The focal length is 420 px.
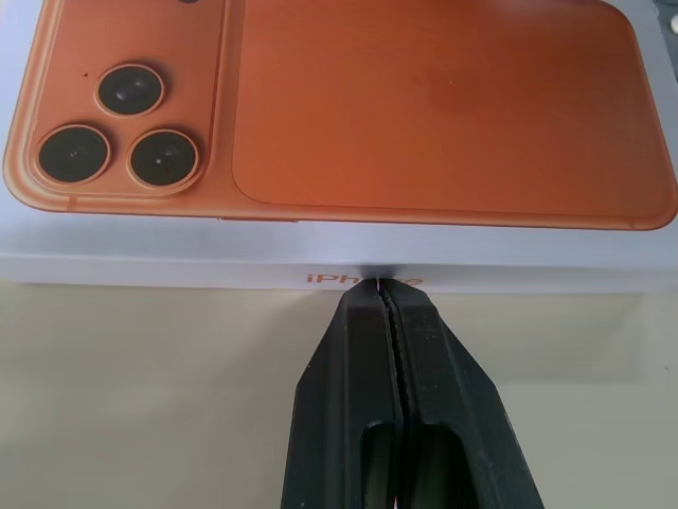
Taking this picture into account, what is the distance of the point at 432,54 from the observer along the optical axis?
96 mm

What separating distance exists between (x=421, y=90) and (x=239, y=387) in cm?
7.9

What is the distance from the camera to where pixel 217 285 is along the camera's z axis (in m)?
0.098

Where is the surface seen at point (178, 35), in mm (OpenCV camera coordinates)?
(-36, -49, 91)

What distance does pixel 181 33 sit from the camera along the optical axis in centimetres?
9.1

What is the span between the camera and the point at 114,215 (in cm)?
8.2

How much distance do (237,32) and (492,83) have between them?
0.059m

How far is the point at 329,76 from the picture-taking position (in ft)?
0.301

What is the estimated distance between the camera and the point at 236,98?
89mm

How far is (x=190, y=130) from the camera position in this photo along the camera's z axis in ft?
0.286

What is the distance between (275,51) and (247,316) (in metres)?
0.061

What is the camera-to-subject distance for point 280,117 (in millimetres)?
89

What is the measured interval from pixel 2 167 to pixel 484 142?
10.0 cm

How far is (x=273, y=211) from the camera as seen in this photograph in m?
0.085

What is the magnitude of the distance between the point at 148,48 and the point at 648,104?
0.118 metres

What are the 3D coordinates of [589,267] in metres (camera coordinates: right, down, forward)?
(0.054, 0.003, 0.090)

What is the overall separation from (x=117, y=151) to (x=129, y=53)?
2.3cm

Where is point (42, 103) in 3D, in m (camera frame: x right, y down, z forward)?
(-0.062, -0.032, 0.086)
